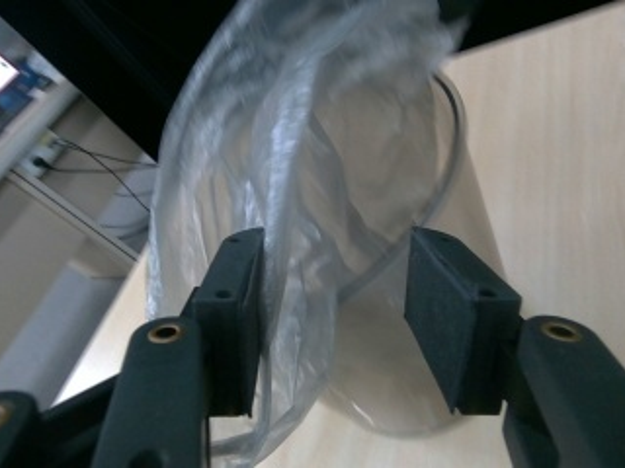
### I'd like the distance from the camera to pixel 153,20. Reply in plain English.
About 1.33 meters from the camera.

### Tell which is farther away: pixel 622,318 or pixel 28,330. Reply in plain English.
Pixel 28,330 is further away.

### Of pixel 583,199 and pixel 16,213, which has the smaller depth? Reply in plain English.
Closer: pixel 583,199

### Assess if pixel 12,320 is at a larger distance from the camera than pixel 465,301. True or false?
True.

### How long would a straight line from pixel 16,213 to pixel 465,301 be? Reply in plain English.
About 1.77 meters.

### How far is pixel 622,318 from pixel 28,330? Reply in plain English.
Just about 2.64 meters.

